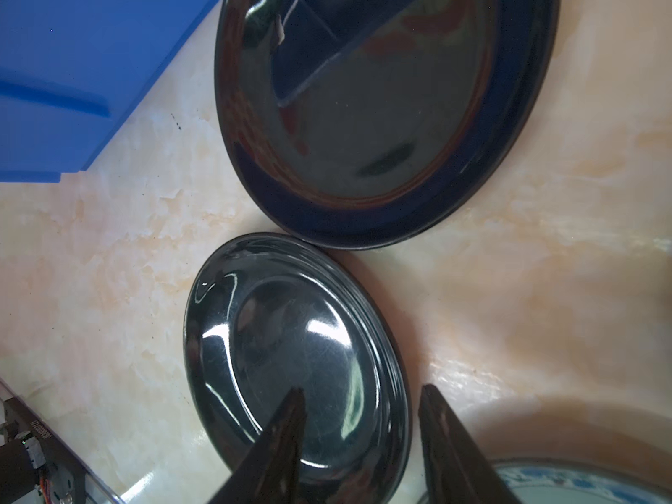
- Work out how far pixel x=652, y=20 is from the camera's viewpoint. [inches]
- From the lens, pixel x=652, y=20 is about 3.1 in away.
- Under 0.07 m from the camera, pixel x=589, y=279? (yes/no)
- no
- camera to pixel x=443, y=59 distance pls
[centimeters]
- Pixel x=443, y=59 lies at roughly 10.3 cm from the camera.
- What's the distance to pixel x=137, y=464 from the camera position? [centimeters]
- Seen from the camera, pixel x=137, y=464 lies at a depth of 29.0 cm.
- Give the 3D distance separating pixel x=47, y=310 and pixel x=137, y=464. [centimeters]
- The distance of pixel x=47, y=310 from pixel x=137, y=464 is about 19.6 cm.
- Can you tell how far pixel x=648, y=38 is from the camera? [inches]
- In camera coordinates, pixel x=648, y=38 has a depth of 3.1 in.
